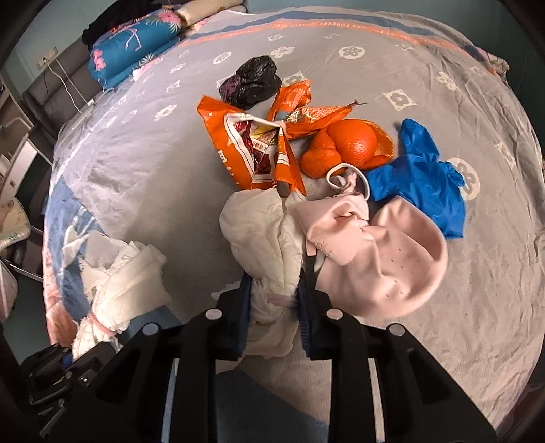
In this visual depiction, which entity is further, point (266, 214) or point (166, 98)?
point (166, 98)

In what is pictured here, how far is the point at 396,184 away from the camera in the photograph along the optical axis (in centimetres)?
12.6

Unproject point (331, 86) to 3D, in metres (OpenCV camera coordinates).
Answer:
(0.074, -0.171, 0.218)

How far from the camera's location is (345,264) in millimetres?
103

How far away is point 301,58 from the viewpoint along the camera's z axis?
10.42 inches

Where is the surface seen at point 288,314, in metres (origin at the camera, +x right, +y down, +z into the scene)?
(0.008, 0.050, 0.105)

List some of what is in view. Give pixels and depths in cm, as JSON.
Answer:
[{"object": "patterned sheet", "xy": [136, 164], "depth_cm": 24.8}, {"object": "pink cloth", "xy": [385, 252], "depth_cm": 9.8}, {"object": "black bag", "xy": [252, 82], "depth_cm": 20.4}, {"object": "blue glove", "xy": [422, 181], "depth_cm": 11.7}]

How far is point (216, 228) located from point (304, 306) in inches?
4.13

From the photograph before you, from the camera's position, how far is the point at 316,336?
67 mm

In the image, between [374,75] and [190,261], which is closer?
[190,261]

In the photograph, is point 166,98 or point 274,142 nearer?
point 274,142

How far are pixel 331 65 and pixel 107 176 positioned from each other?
392mm

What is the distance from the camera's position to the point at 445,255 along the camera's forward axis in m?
0.081

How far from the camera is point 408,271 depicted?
89 mm

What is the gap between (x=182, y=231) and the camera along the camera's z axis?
0.566 feet

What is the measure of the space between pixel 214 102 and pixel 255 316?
13.1cm

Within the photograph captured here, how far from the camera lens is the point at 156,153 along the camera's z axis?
245 millimetres

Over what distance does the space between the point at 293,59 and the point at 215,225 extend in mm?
298
